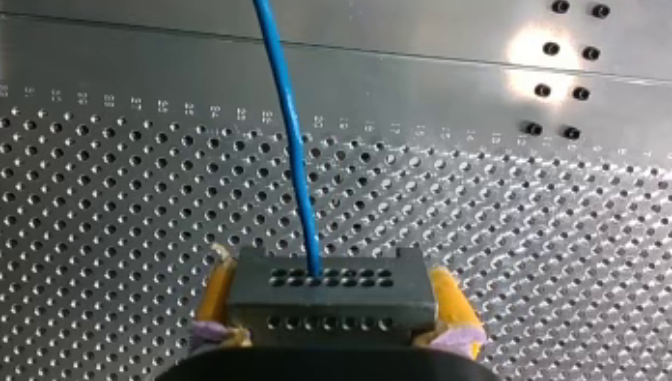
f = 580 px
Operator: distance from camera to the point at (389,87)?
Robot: 443 millimetres
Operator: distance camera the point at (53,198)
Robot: 462 millimetres
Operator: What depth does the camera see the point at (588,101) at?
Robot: 450 millimetres
